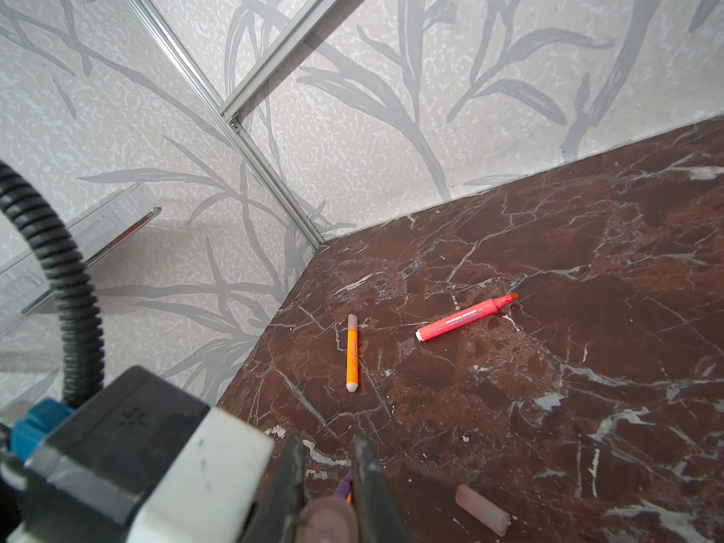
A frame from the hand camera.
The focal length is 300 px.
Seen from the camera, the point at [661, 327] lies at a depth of 289 mm.
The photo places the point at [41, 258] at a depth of 67 mm.
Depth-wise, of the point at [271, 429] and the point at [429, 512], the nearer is the point at [429, 512].
